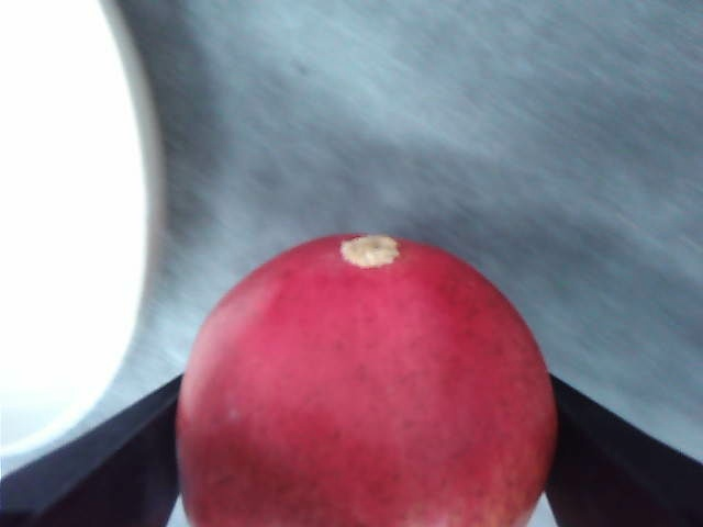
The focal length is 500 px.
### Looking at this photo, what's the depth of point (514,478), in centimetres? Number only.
7.5

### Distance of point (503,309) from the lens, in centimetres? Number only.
9.3

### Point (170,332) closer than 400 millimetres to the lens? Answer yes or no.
Yes

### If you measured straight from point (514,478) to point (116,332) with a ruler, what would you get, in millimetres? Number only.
113

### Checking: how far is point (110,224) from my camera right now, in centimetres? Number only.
15.5

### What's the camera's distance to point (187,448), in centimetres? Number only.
8.1

